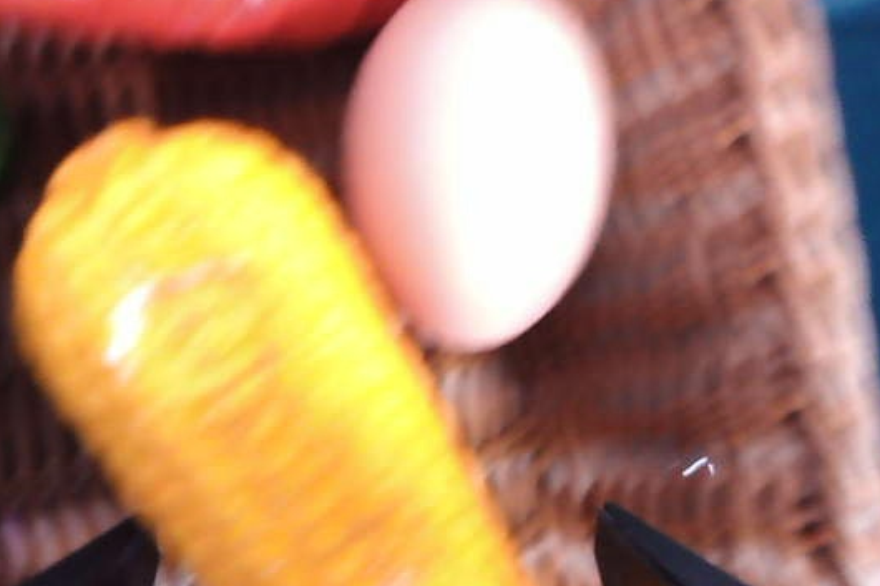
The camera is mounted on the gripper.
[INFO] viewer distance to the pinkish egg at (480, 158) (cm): 12
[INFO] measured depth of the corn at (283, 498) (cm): 10
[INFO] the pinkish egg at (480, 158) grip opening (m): 0.05
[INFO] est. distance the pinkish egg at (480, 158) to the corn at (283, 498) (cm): 6
